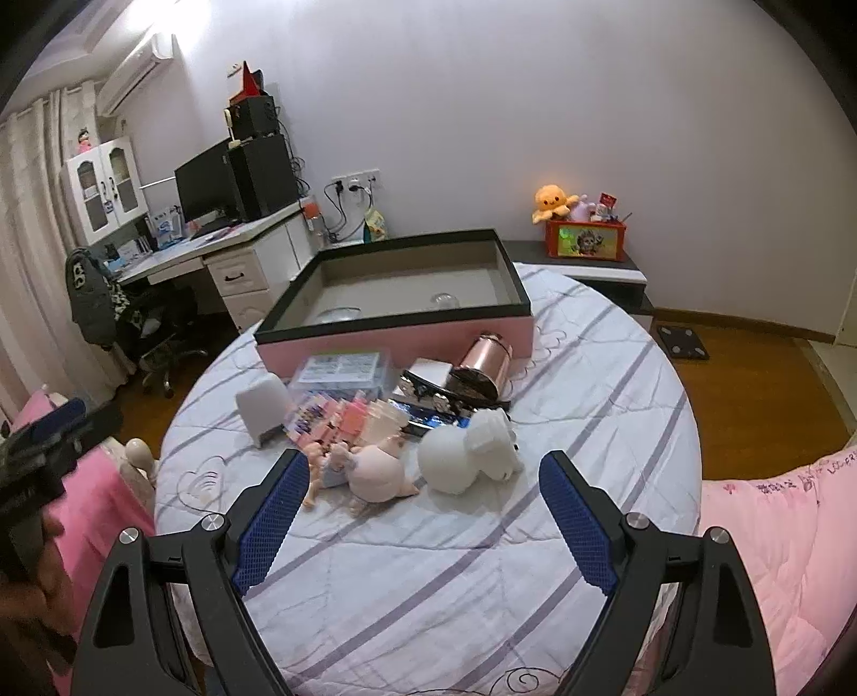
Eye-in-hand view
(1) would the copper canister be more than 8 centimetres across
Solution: No
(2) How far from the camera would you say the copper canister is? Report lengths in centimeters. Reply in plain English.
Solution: Roughly 26.2 centimetres from the viewpoint.
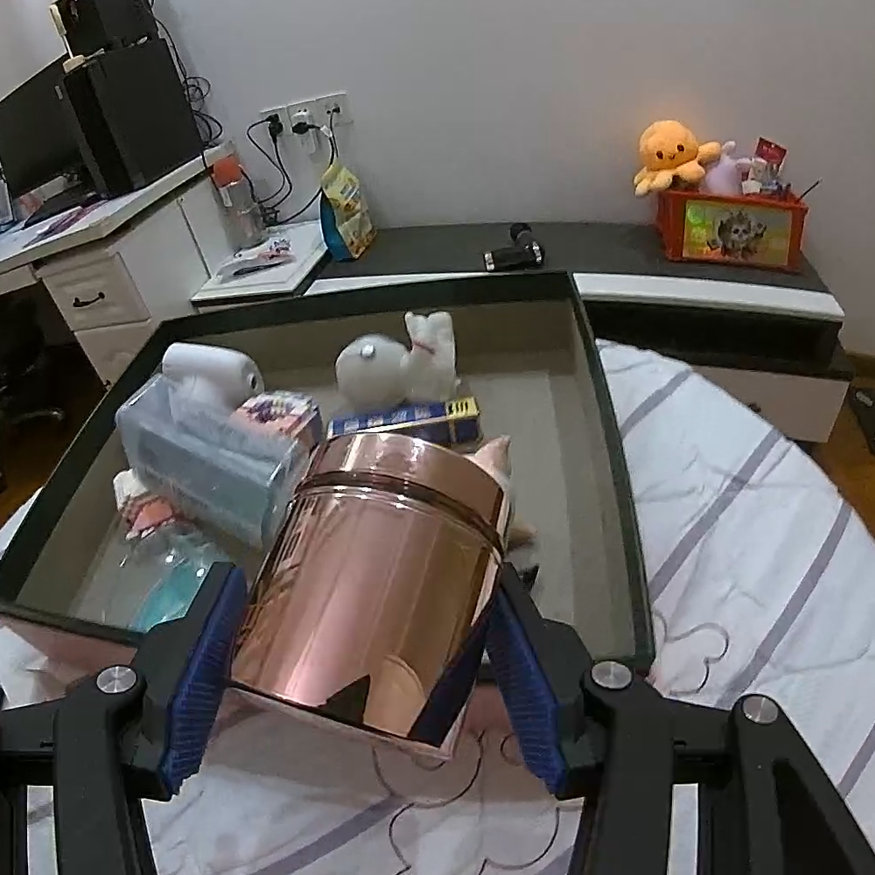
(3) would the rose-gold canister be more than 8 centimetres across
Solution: No
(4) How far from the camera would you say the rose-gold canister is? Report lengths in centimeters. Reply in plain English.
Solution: Roughly 9.0 centimetres from the viewpoint.
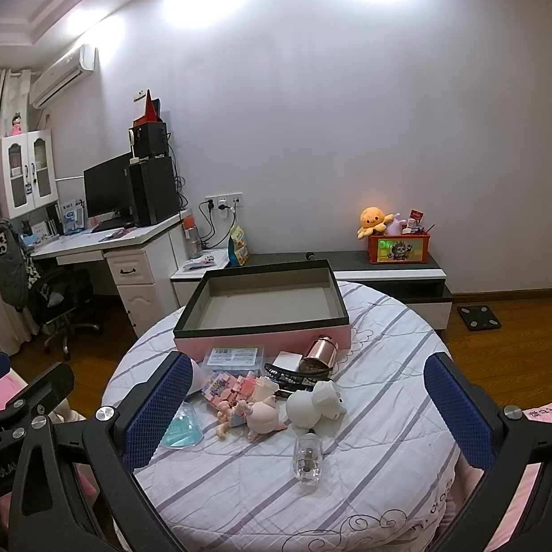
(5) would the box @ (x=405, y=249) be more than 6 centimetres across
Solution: Yes
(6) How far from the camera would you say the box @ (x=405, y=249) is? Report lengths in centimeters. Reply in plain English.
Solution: Roughly 141.1 centimetres from the viewpoint.
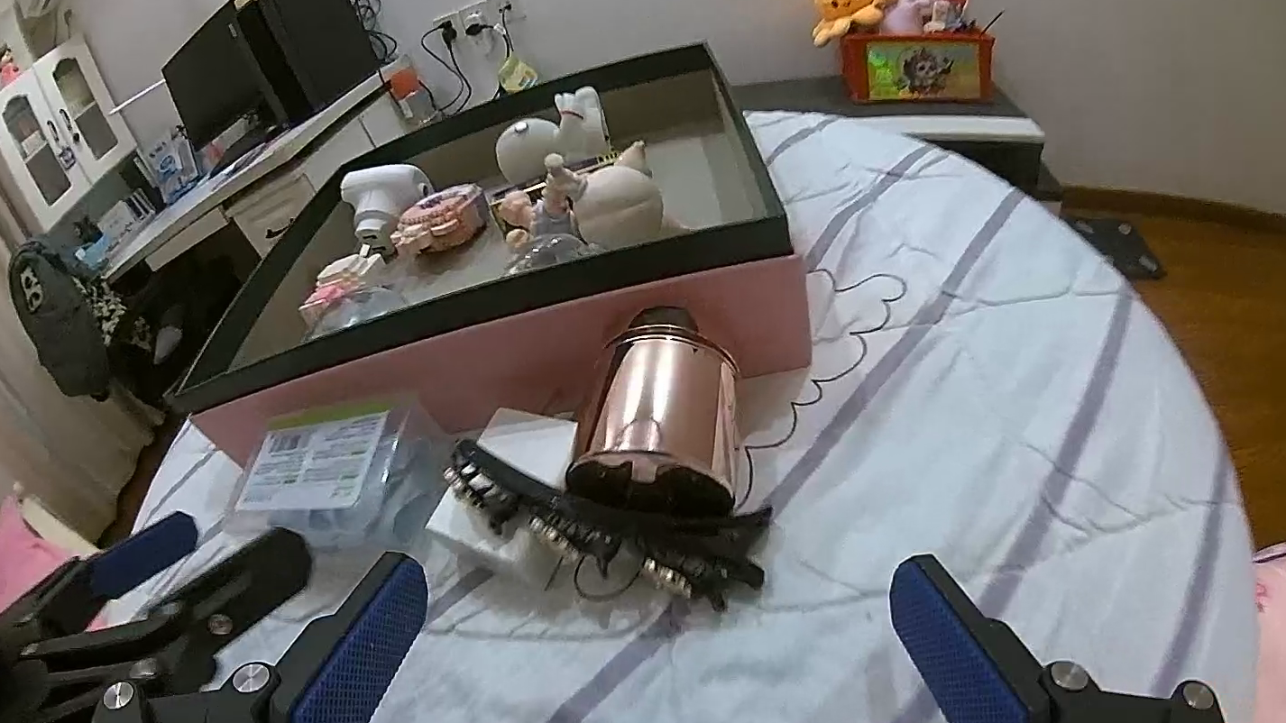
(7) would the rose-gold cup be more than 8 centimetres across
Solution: No
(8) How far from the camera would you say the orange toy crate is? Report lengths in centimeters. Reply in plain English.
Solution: Roughly 88.8 centimetres from the viewpoint.
